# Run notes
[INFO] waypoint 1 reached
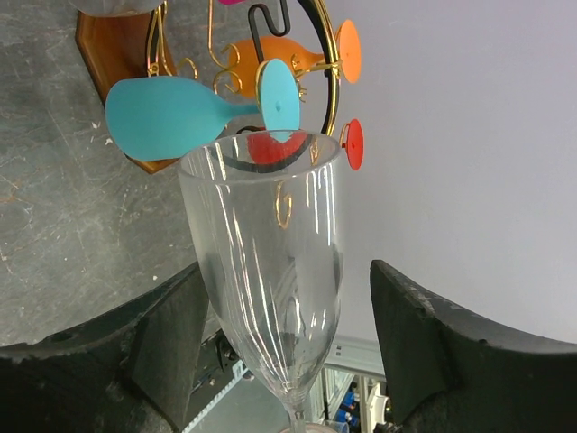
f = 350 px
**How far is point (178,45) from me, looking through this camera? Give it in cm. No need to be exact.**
From where the picture was taken, point (178,45) is about 55 cm away.

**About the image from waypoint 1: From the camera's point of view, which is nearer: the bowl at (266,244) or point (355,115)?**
Between the bowl at (266,244) and point (355,115), the one more in the foreground is the bowl at (266,244).

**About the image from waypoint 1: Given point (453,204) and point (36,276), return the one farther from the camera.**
For point (453,204) versus point (36,276), the deeper object is point (453,204).

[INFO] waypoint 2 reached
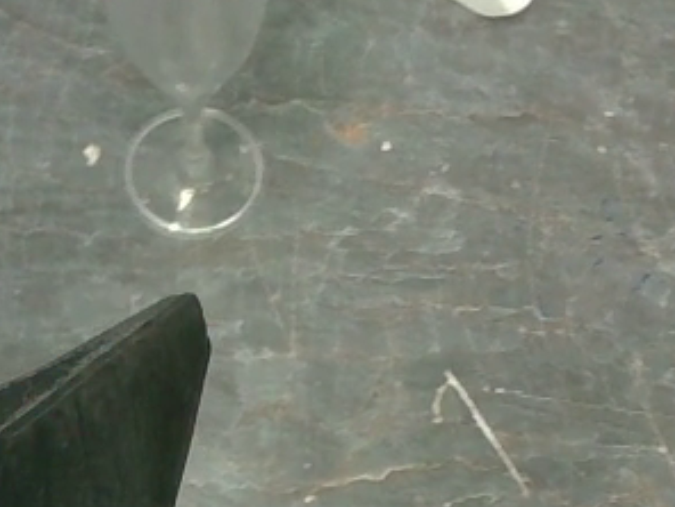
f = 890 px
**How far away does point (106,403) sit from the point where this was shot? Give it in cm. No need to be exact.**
Measured from the camera, point (106,403) is 12 cm away.

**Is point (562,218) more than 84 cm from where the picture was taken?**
No

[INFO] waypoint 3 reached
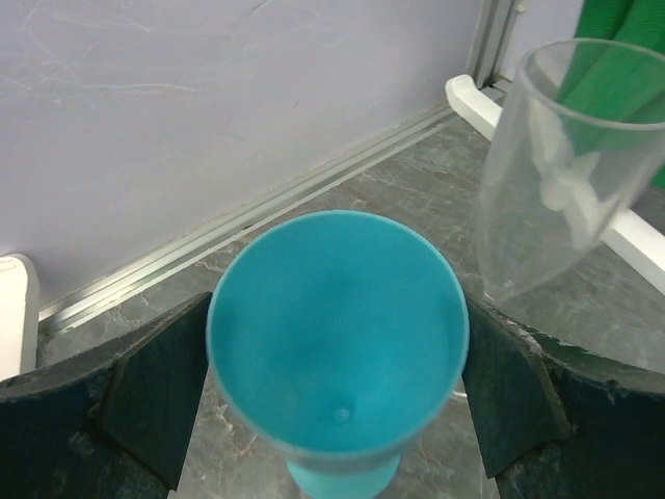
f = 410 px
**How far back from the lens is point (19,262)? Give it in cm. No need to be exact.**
The photo places point (19,262) at a depth of 32 cm.

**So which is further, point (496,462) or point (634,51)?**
Out of point (496,462) and point (634,51), the one further from the camera is point (634,51).

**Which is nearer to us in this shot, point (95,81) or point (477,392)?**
Point (95,81) and point (477,392) differ in depth, and the closer of them is point (477,392).

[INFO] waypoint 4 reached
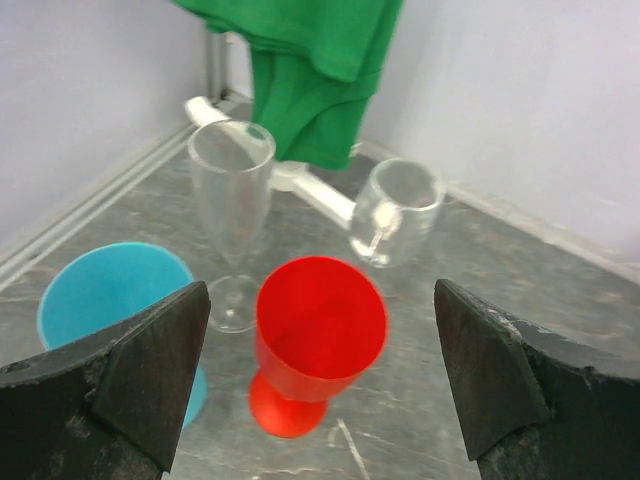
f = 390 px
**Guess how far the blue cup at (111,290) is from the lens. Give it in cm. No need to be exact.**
The estimated depth of the blue cup at (111,290) from the camera is 26 cm.

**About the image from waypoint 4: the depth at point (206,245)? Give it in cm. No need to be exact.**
The range from the camera to point (206,245) is 45 cm.

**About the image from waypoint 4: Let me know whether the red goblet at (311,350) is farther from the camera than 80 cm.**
No

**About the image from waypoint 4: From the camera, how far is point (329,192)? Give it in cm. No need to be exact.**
Measured from the camera, point (329,192) is 51 cm away.

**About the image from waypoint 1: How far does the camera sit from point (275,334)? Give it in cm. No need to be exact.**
The distance from the camera to point (275,334) is 12 cm.

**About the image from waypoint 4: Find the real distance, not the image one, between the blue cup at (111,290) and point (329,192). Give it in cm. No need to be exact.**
The straight-line distance between the blue cup at (111,290) and point (329,192) is 31 cm.

